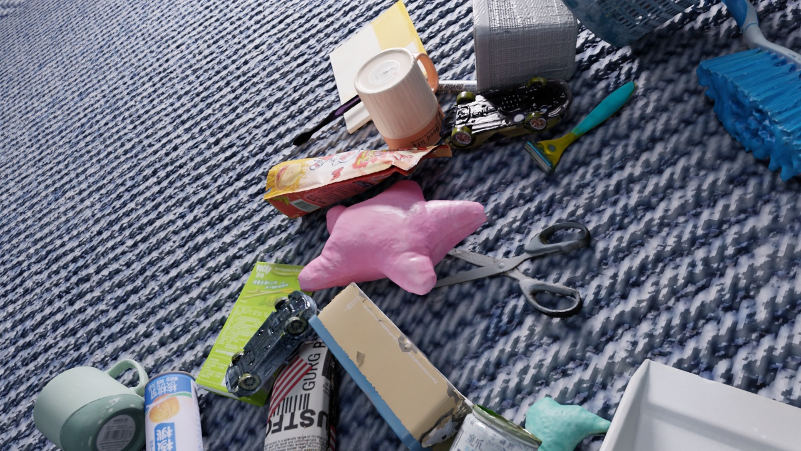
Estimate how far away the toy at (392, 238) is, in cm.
60.8
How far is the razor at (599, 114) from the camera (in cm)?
61.4
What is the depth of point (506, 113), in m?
0.64
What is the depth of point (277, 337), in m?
0.55
